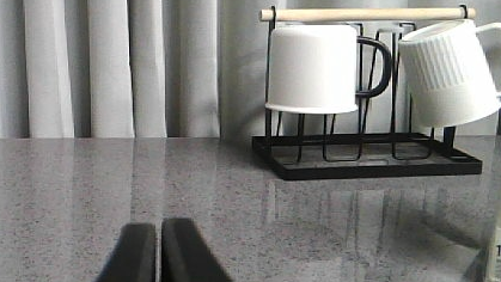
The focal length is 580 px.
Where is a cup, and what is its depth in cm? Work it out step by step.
Pixel: (453, 93)
Endpoints: (450, 21), (474, 120)
Size in pixels = sqrt((474 - 450)**2 + (120 - 21)**2) = 102 px
Actual size ~ 10.6 cm
Depth = focal length * actual size / size in pixels = 580 * 10.6 / 102 = 60.3 cm
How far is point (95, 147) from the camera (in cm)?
74.3
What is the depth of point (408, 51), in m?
0.633
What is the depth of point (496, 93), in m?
0.620
